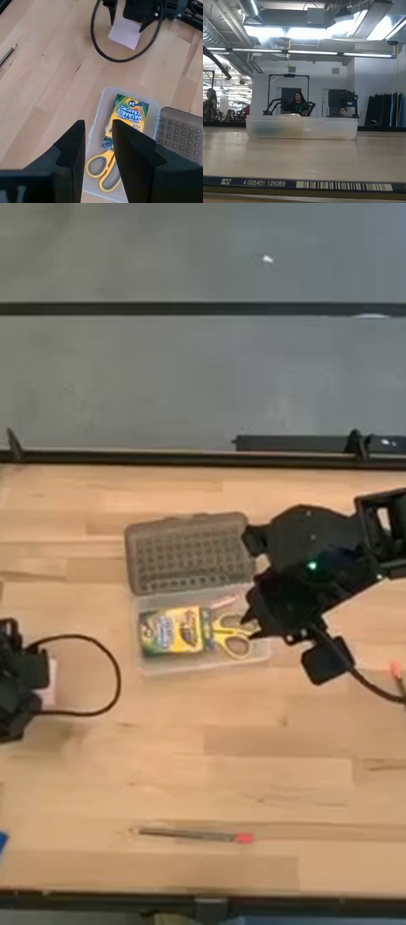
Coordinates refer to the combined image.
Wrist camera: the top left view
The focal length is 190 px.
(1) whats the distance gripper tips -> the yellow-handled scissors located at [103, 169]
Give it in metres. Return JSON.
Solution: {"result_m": 0.313}
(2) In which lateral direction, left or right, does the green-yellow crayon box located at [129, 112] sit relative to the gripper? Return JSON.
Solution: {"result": "right"}
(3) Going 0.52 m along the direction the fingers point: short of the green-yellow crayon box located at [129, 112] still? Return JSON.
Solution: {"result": false}
